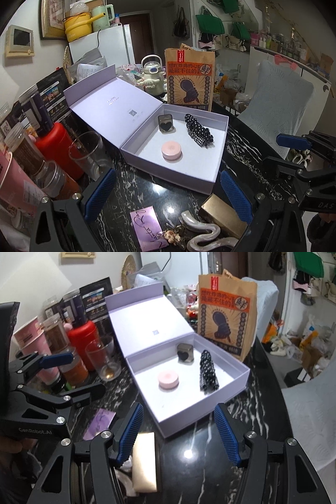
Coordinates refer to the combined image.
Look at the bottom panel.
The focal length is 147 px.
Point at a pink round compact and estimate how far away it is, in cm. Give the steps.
Location: (168, 379)
Endpoints: (158, 381), (179, 377)
Size in pixels = sqrt((179 - 158)^2 + (381 - 377)^2) = 21 px
Physical size ≈ 4.9 cm
Distance from the camera = focal length * physical size / size in pixels = 147 * 4.9 / 21 = 34.3 cm
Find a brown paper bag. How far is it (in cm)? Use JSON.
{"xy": [226, 318], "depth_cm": 35.7}
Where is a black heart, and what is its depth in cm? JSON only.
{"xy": [185, 354], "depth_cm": 40.8}
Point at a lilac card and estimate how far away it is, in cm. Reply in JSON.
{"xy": [100, 422], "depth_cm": 26.9}
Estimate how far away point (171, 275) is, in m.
0.966
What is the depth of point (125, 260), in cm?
57.0
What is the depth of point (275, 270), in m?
1.565
